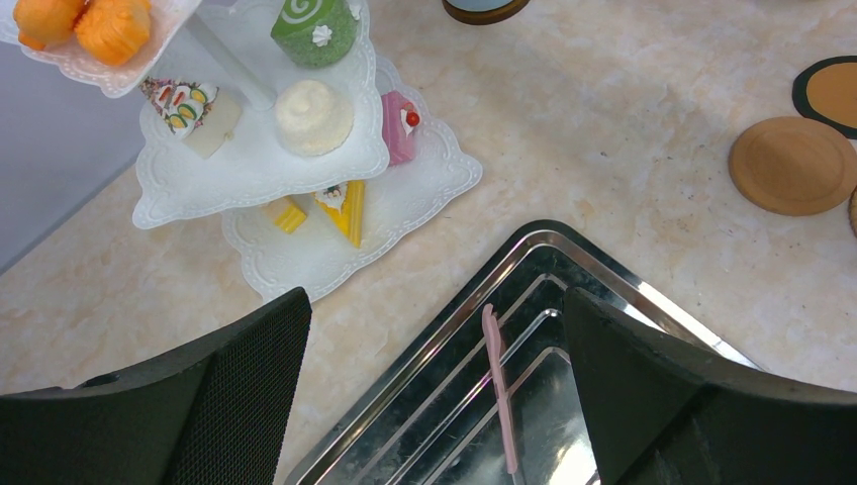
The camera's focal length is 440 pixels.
**Question:** Is the dark brown coaster at pixel (483,19) positioned to the left or right of the gripper in this frame?
[A] right
[B] left
**Answer:** A

**Question:** How far forward is the white stand at pixel (257,91), measured from the fingertips along where the gripper points?
[A] 213mm
[B] 62mm
[C] 395mm
[D] 115mm
**Answer:** A

**Question:** The gripper needs to line up with the wooden coaster at pixel (792,157); what side-to-side move does that take?
[A] 300mm right
[B] 300mm left
**Answer:** A

**Question:** In this picture, the white stand at pixel (257,91) is left of the gripper or right?
[A] right
[B] left
**Answer:** B

